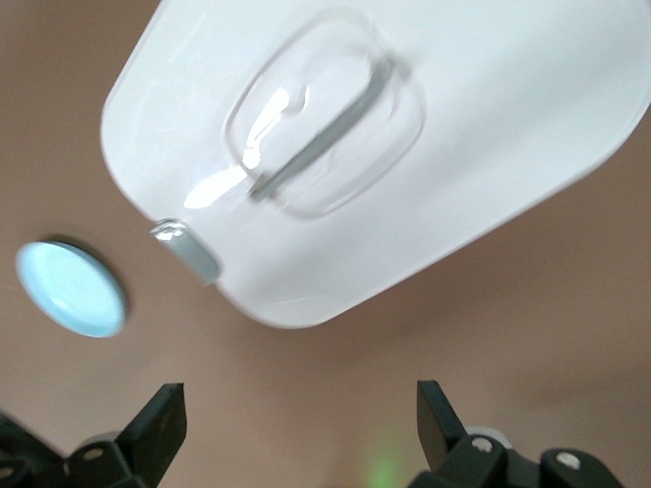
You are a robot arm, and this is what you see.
> Which is the closer of the two, point (168,164) or point (560,150)? Answer in a sentence.
In this photo, of point (168,164) and point (560,150), the one closer to the camera is point (560,150).
> Depth to point (473,456), please. Answer in a sentence.
From the look of it, point (473,456) is 0.099 m from the camera.
> what depth is point (43,400) at
Answer in a sentence.
The distance between the lens and point (43,400) is 0.915 m.
> Estimate how far from the lens point (440,17) is. Answer in a sentence.
Point (440,17) has a depth from the camera of 0.210 m.
> What's the distance to point (558,94) from the camera position? Answer in a sentence.
Point (558,94) appears at a camera distance of 0.210 m.
> what is distance between point (397,36) and point (473,456)
Answer in a sentence.
As the crow flies, point (397,36) to point (473,456) is 0.210 m.
> How far is point (397,36) from where the picture was taken? Answer in a sentence.
In this image, the depth of point (397,36) is roughly 0.220 m.
